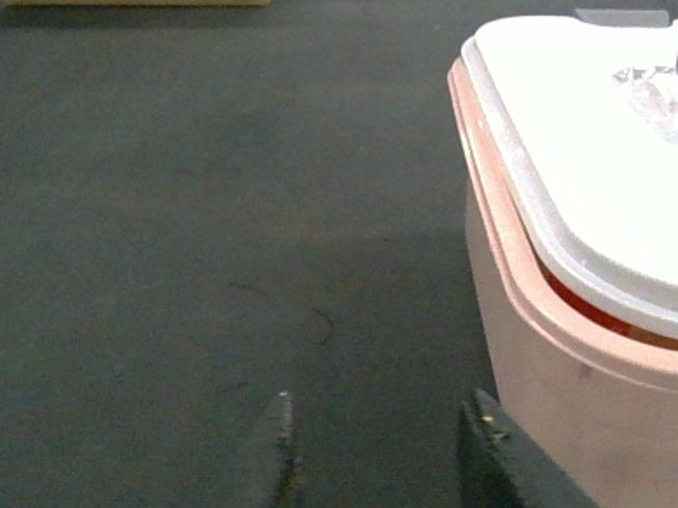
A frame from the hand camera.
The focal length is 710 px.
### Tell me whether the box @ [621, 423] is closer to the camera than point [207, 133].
Yes

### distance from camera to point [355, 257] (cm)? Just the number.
54.8

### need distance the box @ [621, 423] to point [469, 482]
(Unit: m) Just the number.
0.200

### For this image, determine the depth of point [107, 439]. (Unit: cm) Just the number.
39.6

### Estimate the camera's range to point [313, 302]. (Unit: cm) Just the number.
49.8

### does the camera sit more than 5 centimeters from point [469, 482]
Yes

